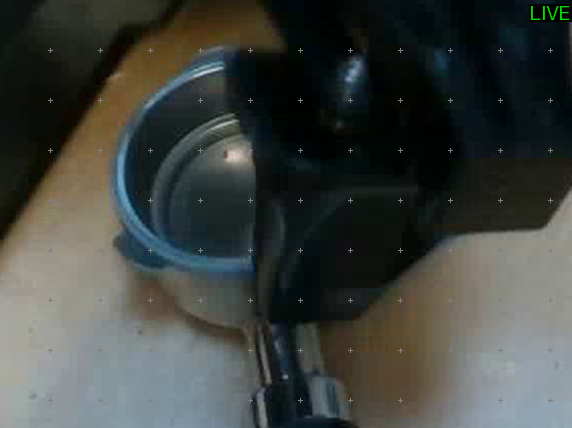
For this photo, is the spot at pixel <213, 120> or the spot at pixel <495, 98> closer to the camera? spot at pixel <495, 98>
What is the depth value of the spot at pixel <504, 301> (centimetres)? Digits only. 31.0
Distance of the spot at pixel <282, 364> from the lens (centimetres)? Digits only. 28.7
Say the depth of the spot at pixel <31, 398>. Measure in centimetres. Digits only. 31.1
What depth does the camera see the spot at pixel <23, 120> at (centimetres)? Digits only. 30.6
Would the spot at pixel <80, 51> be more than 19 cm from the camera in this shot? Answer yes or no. Yes
